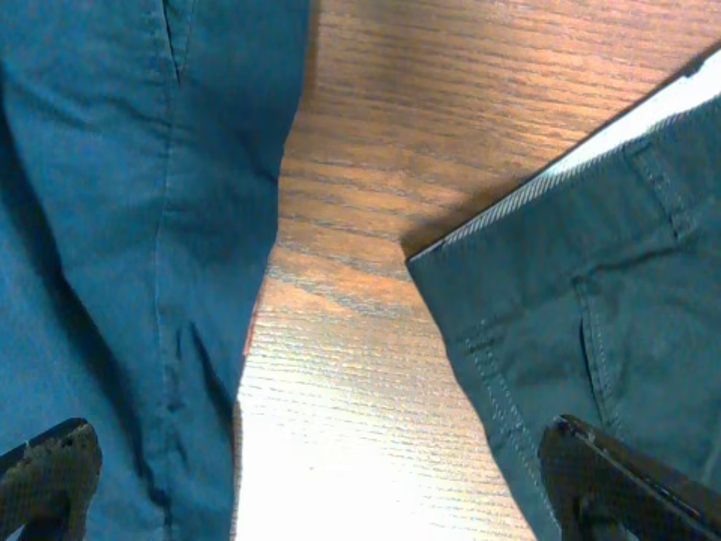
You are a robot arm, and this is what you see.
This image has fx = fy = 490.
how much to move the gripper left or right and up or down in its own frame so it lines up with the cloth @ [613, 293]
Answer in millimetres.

Go 140 millimetres right and 40 millimetres down.

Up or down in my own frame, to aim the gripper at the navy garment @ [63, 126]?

Move the gripper up.

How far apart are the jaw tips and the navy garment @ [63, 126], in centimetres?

15.5 centimetres away.

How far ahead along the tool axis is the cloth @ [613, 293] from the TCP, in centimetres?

Approximately 13.4 centimetres.

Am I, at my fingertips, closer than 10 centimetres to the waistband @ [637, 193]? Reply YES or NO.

NO

